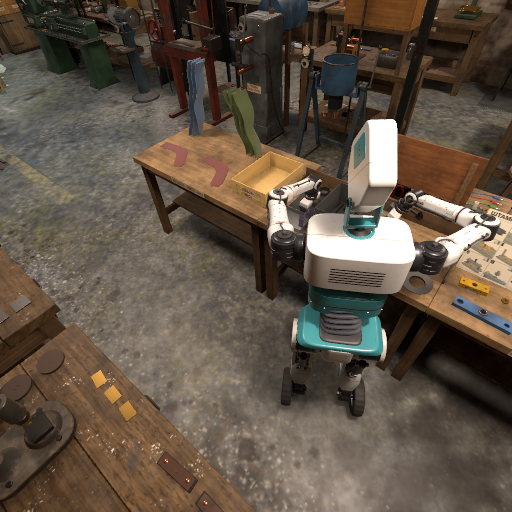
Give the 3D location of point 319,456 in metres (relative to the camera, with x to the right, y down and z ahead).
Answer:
(0.340, 1.075, 1.740)

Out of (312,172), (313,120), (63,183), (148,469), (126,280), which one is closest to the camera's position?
(148,469)

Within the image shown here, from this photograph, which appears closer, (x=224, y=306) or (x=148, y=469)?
(x=148, y=469)

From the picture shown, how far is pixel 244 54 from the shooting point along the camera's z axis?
346.1cm

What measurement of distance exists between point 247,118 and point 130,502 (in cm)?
204.4

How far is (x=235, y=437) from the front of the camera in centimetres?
182.1

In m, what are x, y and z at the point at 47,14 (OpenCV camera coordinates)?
(-3.277, -3.796, 5.103)

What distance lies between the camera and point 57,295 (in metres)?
2.561

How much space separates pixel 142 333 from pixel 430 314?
71.52 inches

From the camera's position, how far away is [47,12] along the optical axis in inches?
201.03

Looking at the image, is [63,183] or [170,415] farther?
[63,183]

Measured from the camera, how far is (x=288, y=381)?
181.1 cm

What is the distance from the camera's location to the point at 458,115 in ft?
13.933

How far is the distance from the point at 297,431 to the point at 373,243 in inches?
51.89

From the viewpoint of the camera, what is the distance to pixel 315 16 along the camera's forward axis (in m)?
5.176

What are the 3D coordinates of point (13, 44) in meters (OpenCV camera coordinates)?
(-5.168, -4.507, 6.918)

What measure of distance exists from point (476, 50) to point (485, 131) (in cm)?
160.3

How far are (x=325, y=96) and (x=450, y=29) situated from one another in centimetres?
183.2

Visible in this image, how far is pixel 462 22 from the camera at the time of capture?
4129mm

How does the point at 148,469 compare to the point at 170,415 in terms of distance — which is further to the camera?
the point at 170,415

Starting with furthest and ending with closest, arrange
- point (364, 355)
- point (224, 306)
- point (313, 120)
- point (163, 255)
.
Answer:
point (313, 120)
point (163, 255)
point (224, 306)
point (364, 355)

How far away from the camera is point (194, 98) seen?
7.641 feet

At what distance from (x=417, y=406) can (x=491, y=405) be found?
0.419 m
